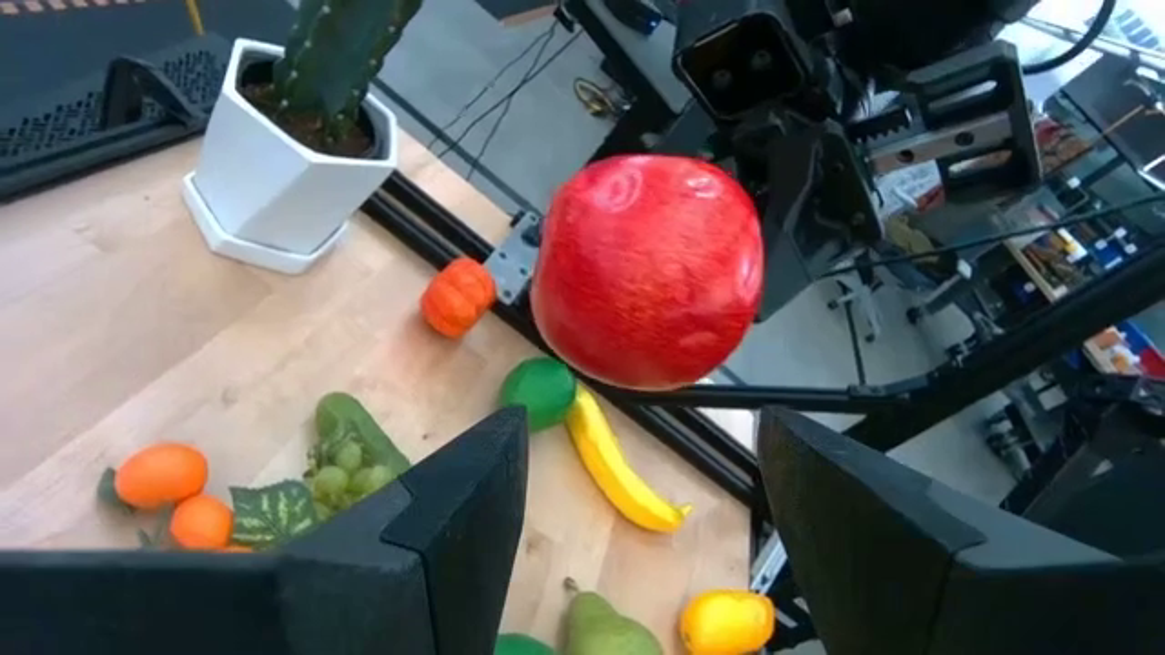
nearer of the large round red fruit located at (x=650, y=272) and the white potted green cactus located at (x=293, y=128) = large round red fruit
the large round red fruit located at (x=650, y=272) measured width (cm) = 6.9
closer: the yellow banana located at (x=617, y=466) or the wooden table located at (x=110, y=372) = wooden table
